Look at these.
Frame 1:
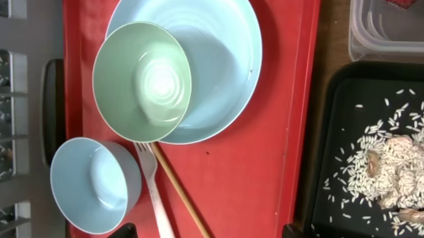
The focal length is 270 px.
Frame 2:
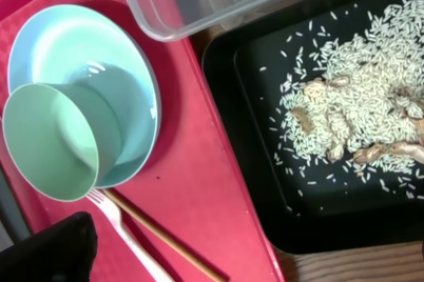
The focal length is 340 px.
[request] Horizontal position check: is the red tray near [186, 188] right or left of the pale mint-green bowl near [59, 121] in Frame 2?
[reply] right
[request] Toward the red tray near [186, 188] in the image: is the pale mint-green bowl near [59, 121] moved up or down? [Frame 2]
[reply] down
